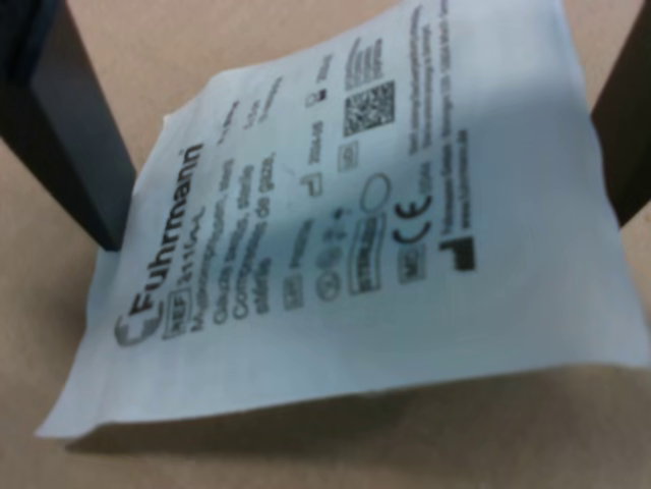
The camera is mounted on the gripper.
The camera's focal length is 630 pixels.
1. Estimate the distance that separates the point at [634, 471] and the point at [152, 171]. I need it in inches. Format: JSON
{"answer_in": 3.9}
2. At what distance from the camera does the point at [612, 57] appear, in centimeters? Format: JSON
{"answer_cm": 15.6}
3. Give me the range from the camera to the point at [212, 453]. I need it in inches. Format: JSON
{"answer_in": 4.0}
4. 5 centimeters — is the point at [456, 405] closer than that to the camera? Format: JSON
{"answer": false}
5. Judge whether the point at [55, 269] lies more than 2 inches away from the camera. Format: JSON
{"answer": true}
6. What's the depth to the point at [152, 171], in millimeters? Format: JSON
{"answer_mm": 123}
